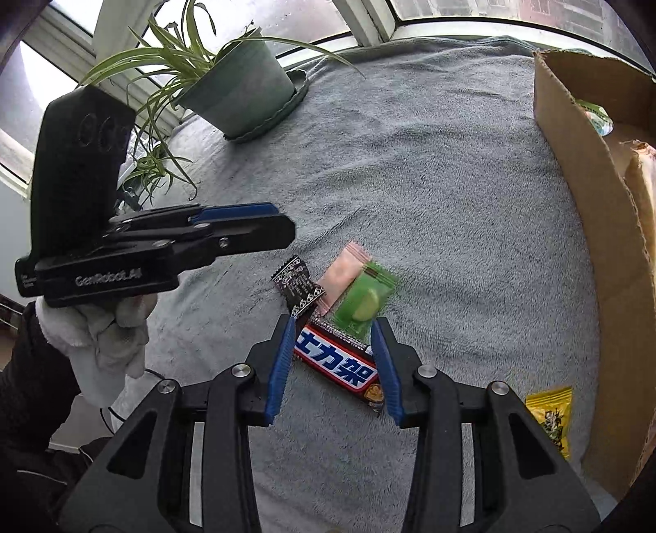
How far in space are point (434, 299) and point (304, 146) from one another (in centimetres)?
19.2

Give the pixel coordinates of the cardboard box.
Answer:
[582, 204]

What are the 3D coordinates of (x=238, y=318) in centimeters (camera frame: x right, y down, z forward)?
(-7.6, 5.0, 19.7)

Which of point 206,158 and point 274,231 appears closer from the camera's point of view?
point 274,231

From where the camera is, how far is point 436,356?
0.119m

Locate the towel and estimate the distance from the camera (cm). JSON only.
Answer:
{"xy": [430, 185], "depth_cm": 15.6}

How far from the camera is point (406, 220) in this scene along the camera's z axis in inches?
6.12

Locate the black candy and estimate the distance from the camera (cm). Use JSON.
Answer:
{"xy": [297, 287], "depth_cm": 16.8}

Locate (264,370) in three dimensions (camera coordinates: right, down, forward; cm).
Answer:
(-2.1, 3.6, 7.5)

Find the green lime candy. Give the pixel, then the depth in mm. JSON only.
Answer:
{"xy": [365, 299], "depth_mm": 147}

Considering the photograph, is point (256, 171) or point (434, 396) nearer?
point (434, 396)

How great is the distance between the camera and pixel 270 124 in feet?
0.912

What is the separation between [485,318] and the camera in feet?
0.374

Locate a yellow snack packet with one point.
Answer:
(551,413)

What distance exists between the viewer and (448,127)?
162 millimetres

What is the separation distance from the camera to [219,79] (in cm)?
20.8

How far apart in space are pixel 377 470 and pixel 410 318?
0.095 m

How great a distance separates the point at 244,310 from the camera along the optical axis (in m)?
0.196

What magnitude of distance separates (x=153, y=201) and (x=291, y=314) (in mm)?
498

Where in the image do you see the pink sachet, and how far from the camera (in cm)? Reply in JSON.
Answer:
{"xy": [342, 279], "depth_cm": 15.9}

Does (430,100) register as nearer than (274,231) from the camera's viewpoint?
No

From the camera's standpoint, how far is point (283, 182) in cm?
23.0

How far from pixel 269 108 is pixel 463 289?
0.293 meters
